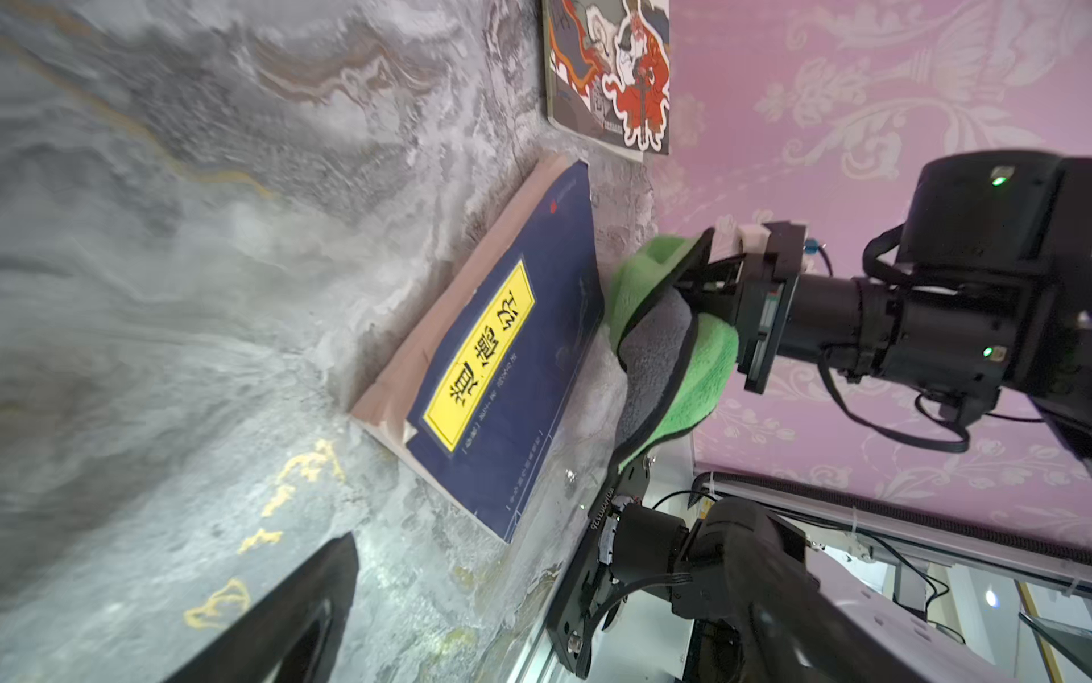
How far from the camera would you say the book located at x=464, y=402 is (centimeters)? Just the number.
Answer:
18.8
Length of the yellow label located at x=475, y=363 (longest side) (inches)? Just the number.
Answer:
3.7
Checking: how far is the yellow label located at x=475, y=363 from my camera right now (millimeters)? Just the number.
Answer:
192
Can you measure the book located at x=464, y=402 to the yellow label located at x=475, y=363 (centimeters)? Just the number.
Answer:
1.8
